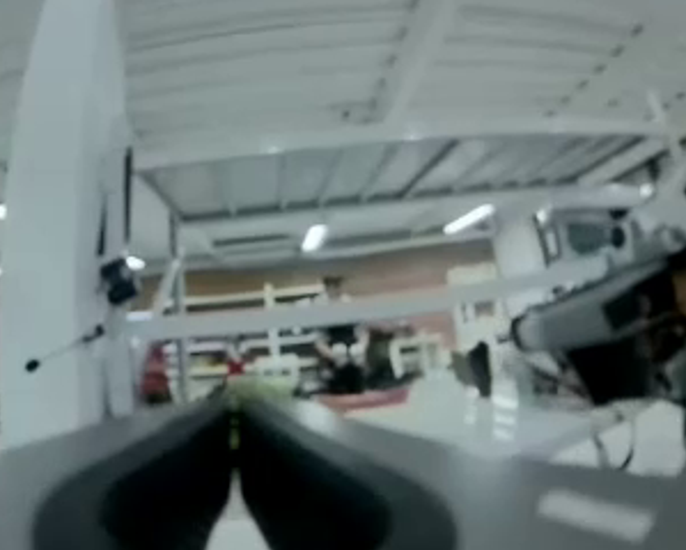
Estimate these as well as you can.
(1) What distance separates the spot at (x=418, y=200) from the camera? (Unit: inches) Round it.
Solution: Roughly 59 in.
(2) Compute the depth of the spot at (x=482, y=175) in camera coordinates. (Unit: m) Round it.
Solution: Roughly 1.42 m.
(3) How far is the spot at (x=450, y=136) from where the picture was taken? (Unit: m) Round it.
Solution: Roughly 0.90 m.
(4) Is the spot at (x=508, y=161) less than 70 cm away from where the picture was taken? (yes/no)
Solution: No.
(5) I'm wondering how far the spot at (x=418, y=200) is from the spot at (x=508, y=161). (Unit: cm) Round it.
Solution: Roughly 39 cm.
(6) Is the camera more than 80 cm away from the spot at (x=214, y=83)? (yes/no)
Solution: Yes.
